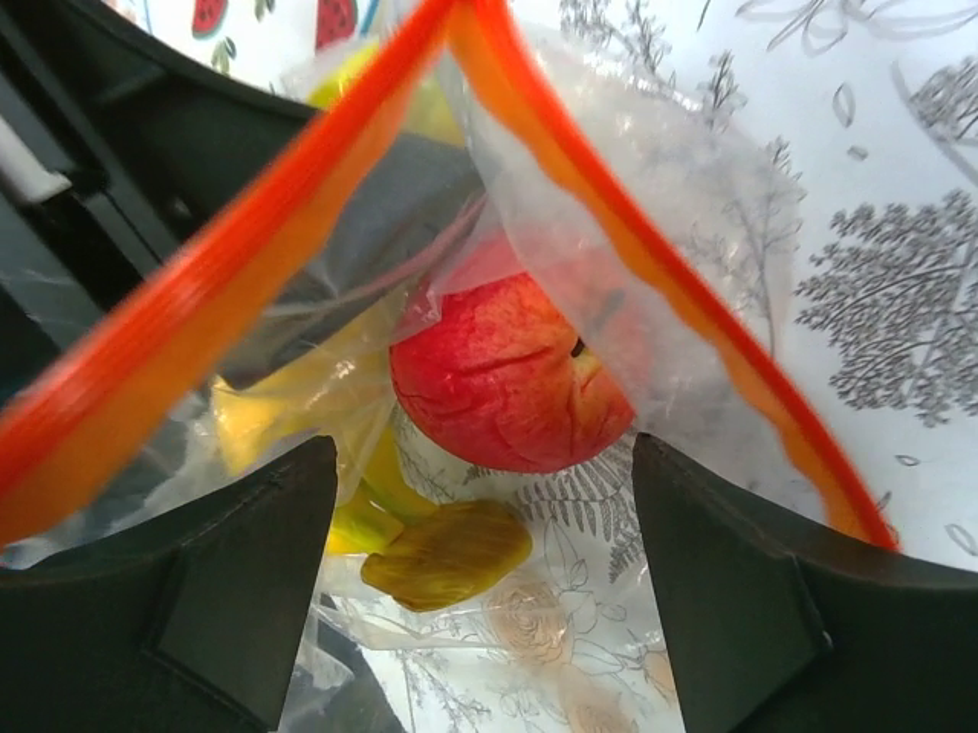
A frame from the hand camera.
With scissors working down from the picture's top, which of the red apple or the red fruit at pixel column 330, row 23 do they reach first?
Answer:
the red fruit
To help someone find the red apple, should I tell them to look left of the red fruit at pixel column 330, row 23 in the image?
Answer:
no
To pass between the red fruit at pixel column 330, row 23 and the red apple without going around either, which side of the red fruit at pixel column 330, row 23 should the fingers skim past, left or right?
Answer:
right
